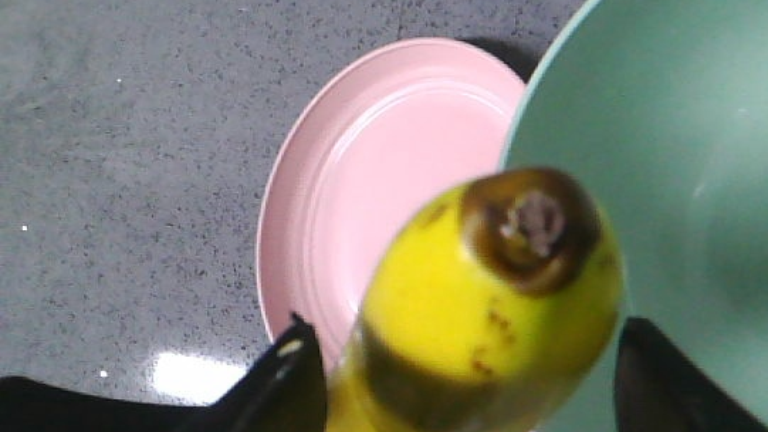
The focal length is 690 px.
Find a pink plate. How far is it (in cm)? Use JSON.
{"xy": [412, 122], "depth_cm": 37.5}
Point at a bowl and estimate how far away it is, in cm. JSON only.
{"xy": [724, 91], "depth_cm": 25.6}
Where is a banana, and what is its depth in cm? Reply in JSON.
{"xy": [487, 317], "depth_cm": 9.2}
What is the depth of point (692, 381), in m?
0.09
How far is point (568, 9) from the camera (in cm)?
34.0
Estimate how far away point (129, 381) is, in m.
0.48
